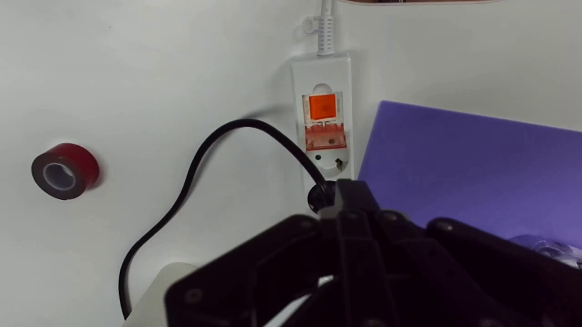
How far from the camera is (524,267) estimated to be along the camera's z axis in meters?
0.099

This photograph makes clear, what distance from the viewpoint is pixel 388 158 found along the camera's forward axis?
0.343m

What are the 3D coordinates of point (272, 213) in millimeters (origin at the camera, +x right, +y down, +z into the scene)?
(-24, 54, 375)

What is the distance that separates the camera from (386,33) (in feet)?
0.938

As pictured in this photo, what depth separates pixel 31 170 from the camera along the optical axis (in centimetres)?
35.4

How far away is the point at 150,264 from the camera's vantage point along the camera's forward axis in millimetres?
413

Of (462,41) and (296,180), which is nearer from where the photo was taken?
(462,41)

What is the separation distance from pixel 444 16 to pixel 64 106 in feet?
1.168

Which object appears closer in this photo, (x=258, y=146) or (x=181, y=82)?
(x=181, y=82)

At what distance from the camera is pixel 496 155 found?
33.8cm

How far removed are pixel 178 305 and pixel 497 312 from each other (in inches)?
2.86

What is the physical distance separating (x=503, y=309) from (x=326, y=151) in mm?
226

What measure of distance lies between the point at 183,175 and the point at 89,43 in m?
0.146

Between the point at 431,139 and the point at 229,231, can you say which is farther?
the point at 229,231

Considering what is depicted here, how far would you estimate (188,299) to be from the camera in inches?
3.29

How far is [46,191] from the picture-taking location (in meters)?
0.342

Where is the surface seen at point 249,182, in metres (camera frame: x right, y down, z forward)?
(-0.047, 0.019, 0.358)
